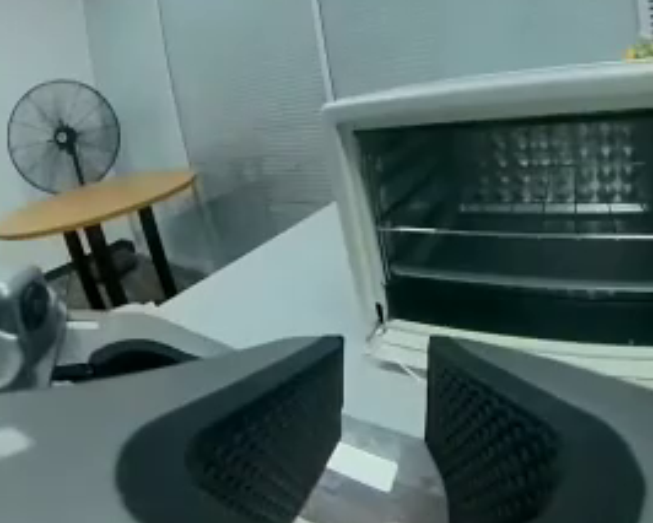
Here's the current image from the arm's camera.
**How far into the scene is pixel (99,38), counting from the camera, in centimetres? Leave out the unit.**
228.3

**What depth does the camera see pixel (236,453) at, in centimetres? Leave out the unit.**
8.4

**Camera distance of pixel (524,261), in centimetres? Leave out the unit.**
34.4

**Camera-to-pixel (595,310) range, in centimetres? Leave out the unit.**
31.5

